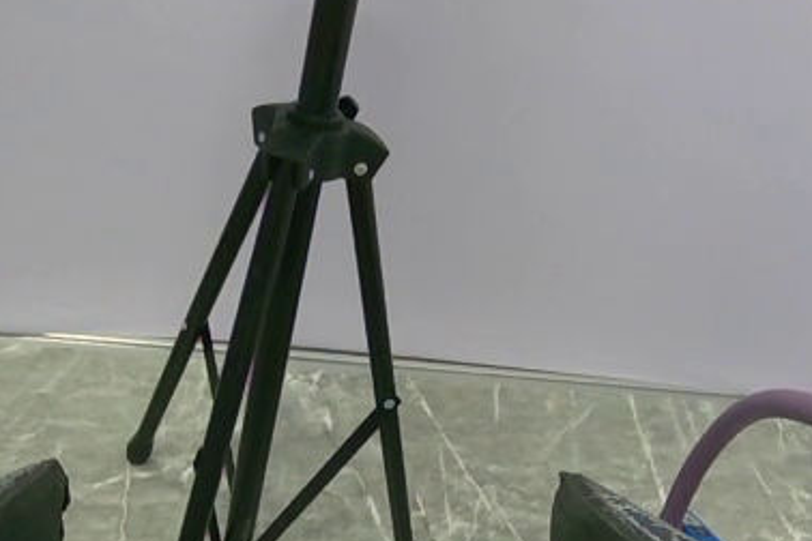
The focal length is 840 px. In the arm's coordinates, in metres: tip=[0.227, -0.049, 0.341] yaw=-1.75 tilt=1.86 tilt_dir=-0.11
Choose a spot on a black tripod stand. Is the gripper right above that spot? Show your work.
Black tripod stand: pixel (310, 140)
Going straight down, the gripper lands: below the image
Error right in the image ≈ -0.008 m
Error up in the image ≈ 0.261 m
Image right, in the arm's axes = (cos(yaw), sin(yaw)) = (cos(-1.75), sin(-1.75)) = (-0.178, -0.984)
Image up, in the arm's axes = (-sin(yaw), cos(yaw)) = (0.984, -0.178)
Move = error right * image right + error up * image up = -0.008 * (-0.178, -0.984) + 0.261 * (0.984, -0.178) = (0.258, -0.039) m
Goal = tip + move = (0.227, -0.049) + (0.258, -0.039) = (0.485, -0.088) m
Distance to move = sqrt(0.258^2 + (-0.039)^2) = 0.261 m
Lined up (within 0.02 m)? 0.261 >= 0.02, so no
